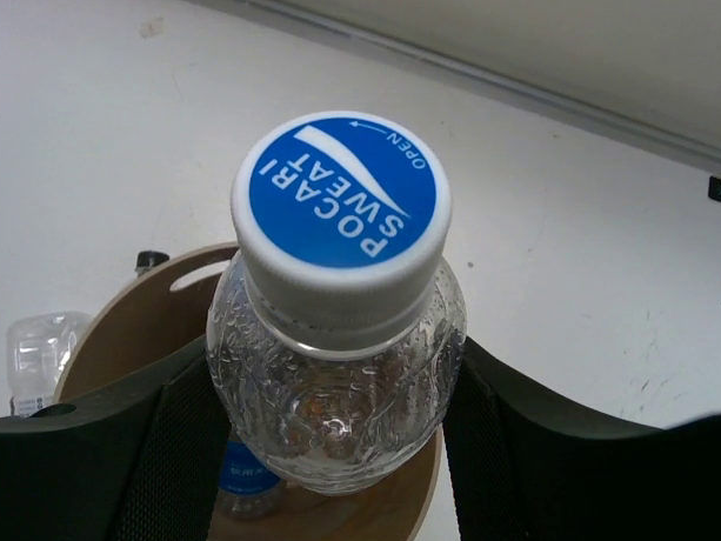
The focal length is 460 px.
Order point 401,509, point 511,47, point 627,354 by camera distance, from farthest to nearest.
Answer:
point 511,47 → point 627,354 → point 401,509

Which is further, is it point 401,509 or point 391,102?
point 391,102

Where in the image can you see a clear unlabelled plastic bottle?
(335, 389)

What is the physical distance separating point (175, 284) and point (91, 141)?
0.360 m

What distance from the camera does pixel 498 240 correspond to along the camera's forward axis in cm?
53.0

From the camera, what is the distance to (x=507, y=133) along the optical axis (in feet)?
1.860

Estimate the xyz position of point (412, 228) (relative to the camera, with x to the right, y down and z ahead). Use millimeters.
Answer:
(8, -7, 76)

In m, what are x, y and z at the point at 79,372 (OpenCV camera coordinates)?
(-0.136, 0.049, 0.220)

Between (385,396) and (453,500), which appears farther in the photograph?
(453,500)

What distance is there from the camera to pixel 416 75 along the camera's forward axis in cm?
57.4

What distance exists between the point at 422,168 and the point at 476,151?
0.506 meters

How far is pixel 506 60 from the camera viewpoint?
1.878ft

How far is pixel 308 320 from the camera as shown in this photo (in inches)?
3.23

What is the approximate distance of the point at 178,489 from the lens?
95 millimetres

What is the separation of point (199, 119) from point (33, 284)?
0.813 feet

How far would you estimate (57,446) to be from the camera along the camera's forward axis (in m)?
0.058

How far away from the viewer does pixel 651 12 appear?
463 mm

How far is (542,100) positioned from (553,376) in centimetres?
34.3
